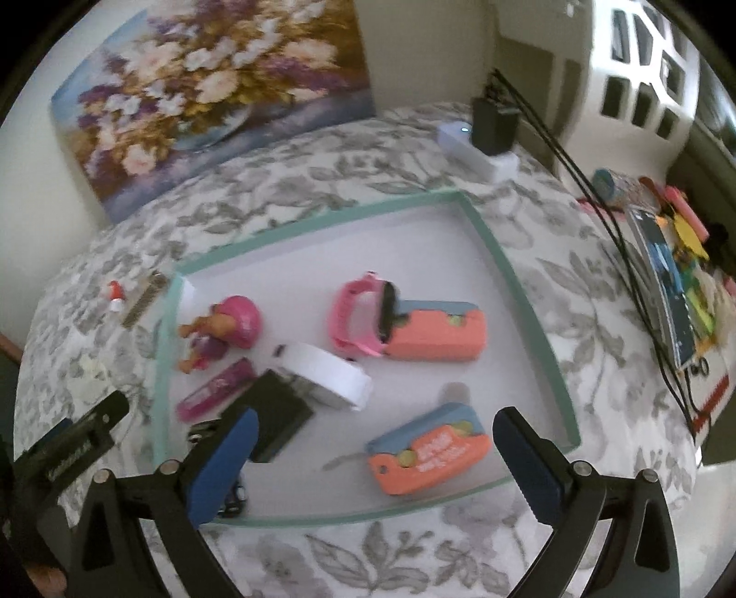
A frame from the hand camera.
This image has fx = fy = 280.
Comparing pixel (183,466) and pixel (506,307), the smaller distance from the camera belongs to pixel (183,466).
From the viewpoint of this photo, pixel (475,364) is 0.189 m away.
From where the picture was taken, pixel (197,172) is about 0.394 m away.
